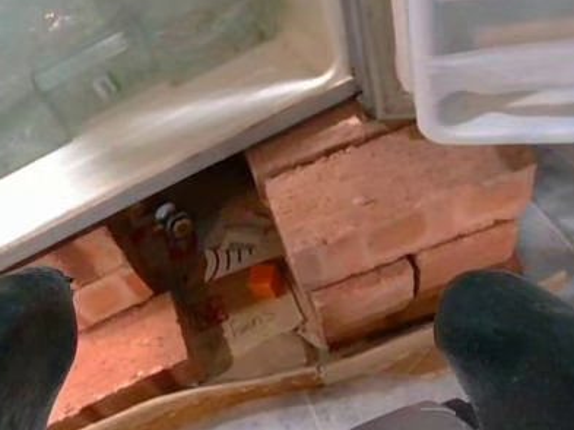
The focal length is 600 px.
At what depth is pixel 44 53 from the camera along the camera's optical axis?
1.607 feet

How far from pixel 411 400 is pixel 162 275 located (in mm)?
301

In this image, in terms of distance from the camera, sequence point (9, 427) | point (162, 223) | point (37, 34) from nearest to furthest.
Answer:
point (9, 427), point (37, 34), point (162, 223)

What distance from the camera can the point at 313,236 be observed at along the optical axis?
1.557ft

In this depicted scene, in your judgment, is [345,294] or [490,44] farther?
[345,294]

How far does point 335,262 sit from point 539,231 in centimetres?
27.7

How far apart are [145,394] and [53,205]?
21.2 centimetres

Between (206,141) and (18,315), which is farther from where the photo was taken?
(206,141)

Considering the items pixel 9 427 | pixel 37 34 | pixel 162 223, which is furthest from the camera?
pixel 162 223

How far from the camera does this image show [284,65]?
0.53 m

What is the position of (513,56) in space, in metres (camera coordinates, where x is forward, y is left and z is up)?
(0.339, -0.120, 0.084)

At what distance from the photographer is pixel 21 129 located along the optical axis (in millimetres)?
521

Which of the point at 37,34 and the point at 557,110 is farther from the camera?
the point at 37,34

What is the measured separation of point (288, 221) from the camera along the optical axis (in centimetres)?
48.7

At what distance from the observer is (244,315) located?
2.127 feet

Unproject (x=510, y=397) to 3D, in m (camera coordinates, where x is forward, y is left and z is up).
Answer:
(0.084, -0.031, -0.025)

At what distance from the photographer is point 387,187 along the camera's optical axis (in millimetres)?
484

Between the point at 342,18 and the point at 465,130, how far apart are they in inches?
5.53

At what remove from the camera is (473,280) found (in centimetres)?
9.8

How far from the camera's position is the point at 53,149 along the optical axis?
1.746 feet

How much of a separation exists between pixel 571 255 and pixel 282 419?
13.10 inches

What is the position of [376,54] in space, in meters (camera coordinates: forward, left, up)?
(0.457, -0.064, 0.116)

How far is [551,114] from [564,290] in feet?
0.99
